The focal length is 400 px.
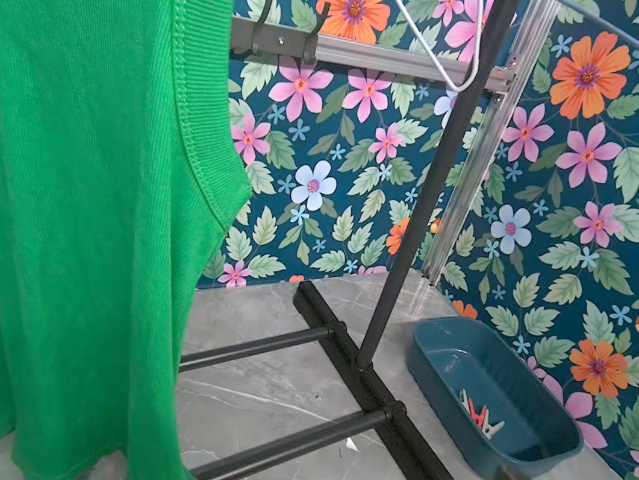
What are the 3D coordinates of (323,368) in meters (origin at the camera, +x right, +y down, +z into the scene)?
(0.005, 0.189, 0.623)

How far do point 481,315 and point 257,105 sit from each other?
24.48 inches

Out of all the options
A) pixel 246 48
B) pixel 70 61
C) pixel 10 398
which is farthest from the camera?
pixel 246 48

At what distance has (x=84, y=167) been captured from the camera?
242 mm

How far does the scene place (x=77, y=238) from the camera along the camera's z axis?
0.271 metres

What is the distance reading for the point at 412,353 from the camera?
0.641 m

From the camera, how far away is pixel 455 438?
1.857ft

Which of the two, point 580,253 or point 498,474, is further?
point 580,253

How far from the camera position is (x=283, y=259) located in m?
0.777

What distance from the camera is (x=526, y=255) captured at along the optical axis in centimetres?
77.9

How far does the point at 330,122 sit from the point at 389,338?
36.4 cm

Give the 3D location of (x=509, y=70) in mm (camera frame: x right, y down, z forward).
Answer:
(345, -288, 758)

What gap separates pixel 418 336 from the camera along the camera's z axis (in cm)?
67.4

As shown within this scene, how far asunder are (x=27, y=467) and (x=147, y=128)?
383 mm

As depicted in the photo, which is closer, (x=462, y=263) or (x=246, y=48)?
(x=246, y=48)

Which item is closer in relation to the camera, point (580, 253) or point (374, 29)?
point (374, 29)

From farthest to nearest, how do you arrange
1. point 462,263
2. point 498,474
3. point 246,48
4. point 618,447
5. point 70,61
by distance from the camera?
1. point 462,263
2. point 618,447
3. point 246,48
4. point 70,61
5. point 498,474

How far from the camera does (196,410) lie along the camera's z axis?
0.510m

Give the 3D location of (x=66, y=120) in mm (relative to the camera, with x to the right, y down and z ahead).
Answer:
(-146, -64, 231)

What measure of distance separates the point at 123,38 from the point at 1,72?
93 mm

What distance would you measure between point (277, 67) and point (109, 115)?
415mm

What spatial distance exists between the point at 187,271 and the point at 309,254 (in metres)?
0.558

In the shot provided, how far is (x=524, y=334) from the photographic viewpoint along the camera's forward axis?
790mm
